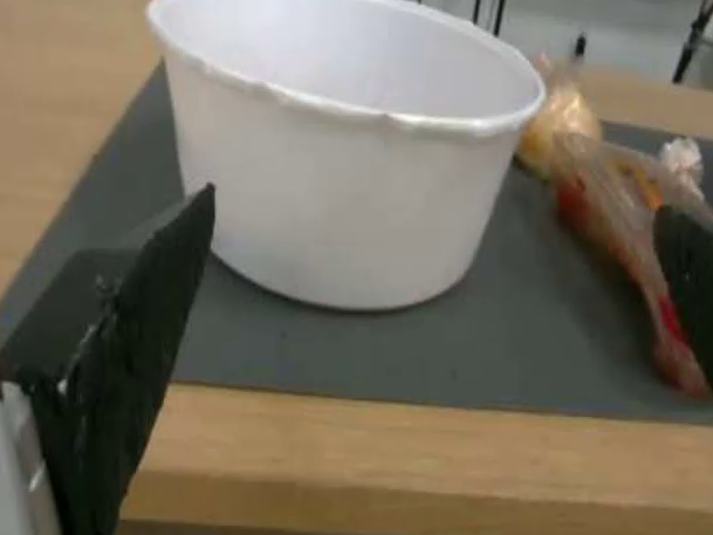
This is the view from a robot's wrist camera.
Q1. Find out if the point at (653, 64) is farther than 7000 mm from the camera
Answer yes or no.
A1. No.

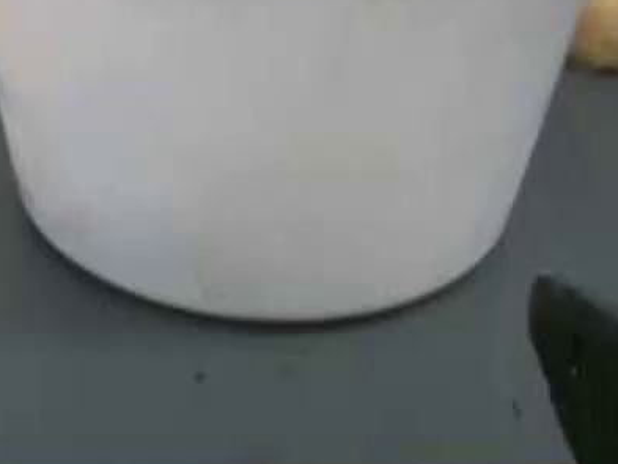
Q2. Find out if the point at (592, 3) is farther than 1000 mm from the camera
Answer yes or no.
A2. No.

